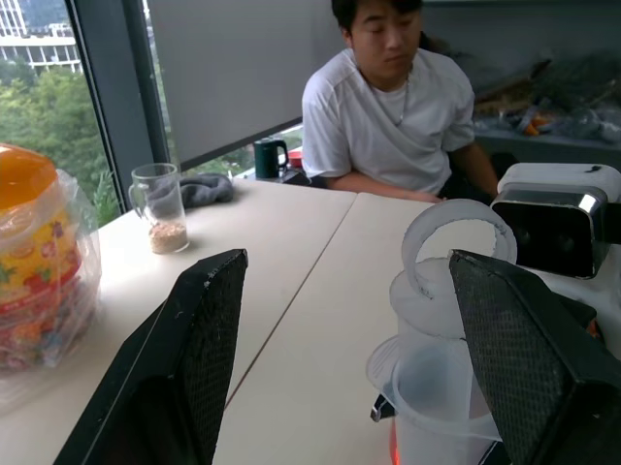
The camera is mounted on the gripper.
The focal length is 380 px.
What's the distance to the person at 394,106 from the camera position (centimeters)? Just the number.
95

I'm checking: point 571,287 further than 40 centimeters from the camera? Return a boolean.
false

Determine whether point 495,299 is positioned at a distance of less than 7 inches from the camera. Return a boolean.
true

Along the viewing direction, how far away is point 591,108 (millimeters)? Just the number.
1329

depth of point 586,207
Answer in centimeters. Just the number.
15

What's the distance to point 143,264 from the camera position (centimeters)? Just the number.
53

